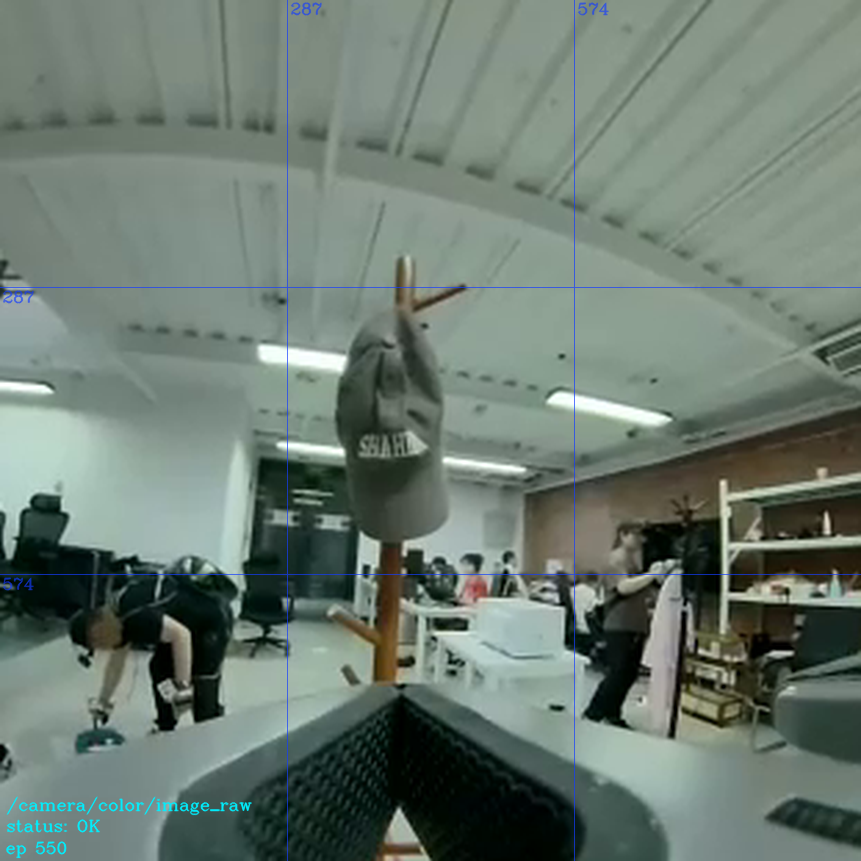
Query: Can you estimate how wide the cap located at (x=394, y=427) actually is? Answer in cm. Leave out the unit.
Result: 11.3
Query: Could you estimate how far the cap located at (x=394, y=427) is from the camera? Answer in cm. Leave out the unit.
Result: 44.2
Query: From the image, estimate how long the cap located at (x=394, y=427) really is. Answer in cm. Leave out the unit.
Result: 26.2
